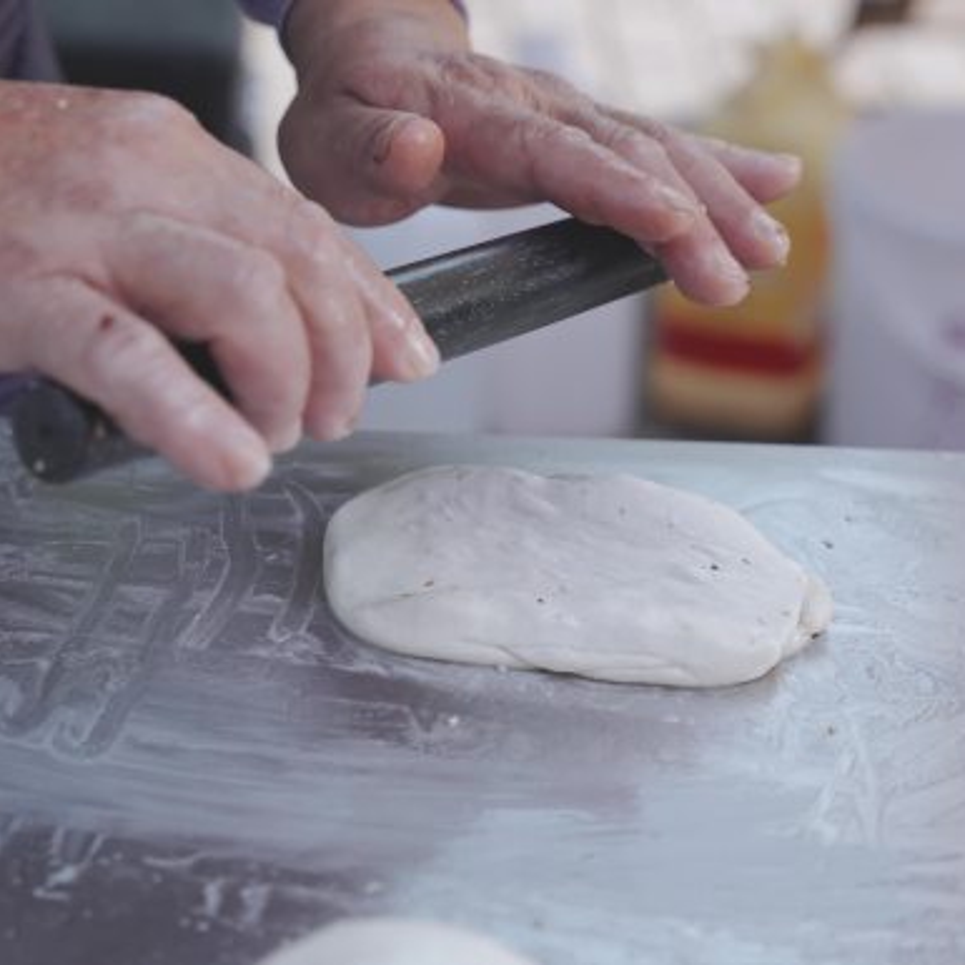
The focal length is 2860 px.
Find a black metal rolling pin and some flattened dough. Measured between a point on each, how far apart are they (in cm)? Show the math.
Black metal rolling pin: at (432, 289), depth: about 108.0 cm
Flattened dough: at (567, 577), depth: about 111.6 cm
Difference in the image plane: about 12.1 cm
Depth difference = 111.6 - 108.0 = 3.6 cm
Total distance = sqrt(difference in the image plane^2 + depth difference^2) = sqrt(12.1^2 + 3.6^2) = 12.6 cm
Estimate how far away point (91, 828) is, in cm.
103.0
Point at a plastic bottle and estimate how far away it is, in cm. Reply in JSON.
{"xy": [783, 302], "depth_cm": 195.2}
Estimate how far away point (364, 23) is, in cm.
121.3
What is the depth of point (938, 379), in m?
1.81
